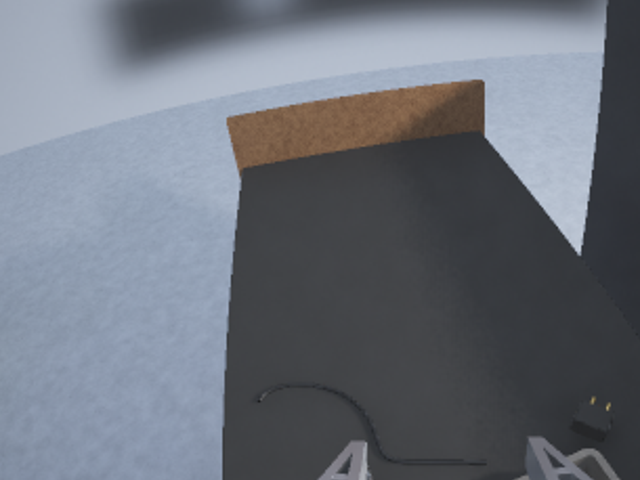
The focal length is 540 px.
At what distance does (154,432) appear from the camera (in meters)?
1.752

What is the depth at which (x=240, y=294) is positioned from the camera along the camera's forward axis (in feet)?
2.634

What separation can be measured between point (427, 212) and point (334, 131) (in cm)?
33.2

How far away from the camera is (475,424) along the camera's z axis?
544 mm

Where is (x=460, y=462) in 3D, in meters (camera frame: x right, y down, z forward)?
(0.139, 0.226, 0.504)

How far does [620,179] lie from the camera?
1.114 m

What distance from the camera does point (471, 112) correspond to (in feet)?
3.698

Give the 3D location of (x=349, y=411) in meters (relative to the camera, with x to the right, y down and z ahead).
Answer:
(0.031, 0.194, 0.591)

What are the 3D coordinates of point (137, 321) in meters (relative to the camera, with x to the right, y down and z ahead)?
(-0.806, 0.345, 2.272)

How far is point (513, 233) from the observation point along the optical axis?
81.7 cm

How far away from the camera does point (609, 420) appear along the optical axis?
484 mm

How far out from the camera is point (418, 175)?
1.018 m

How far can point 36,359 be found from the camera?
2.173 meters
